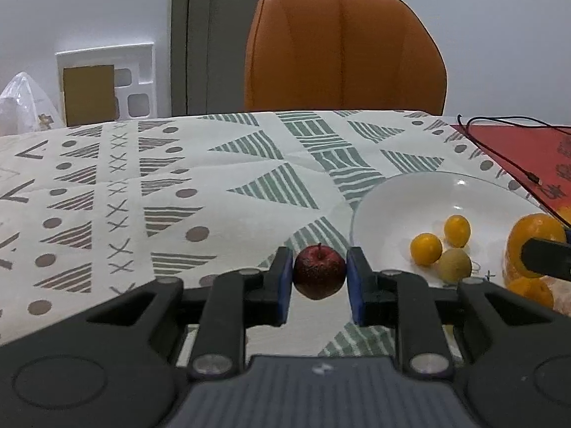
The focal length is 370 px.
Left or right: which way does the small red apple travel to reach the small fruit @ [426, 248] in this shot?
right

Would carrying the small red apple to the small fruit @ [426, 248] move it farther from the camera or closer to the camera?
farther

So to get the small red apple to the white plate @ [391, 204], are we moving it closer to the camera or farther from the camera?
farther

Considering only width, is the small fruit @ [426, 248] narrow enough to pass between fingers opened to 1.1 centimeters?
no

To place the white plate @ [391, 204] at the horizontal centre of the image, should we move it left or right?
left

